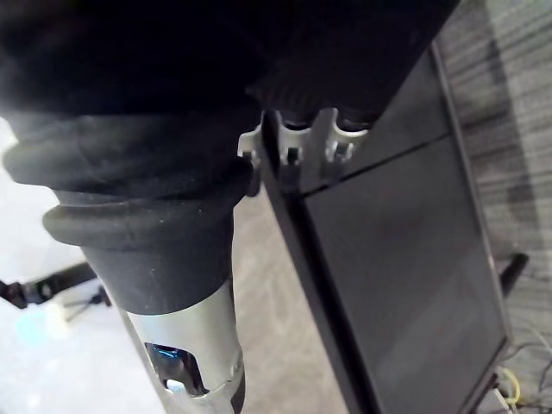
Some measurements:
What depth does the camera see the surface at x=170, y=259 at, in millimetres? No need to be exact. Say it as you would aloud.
Sixty-three millimetres
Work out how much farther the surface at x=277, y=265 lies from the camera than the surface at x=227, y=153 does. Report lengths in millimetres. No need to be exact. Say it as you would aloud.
Two hundred nine millimetres
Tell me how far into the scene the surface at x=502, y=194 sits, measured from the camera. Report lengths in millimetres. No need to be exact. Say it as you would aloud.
Six hundred two millimetres
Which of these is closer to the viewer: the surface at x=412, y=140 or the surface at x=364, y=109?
The surface at x=364, y=109
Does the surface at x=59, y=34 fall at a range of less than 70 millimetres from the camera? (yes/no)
Yes
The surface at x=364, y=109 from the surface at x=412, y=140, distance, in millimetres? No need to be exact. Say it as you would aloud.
Three hundred seventy-nine millimetres
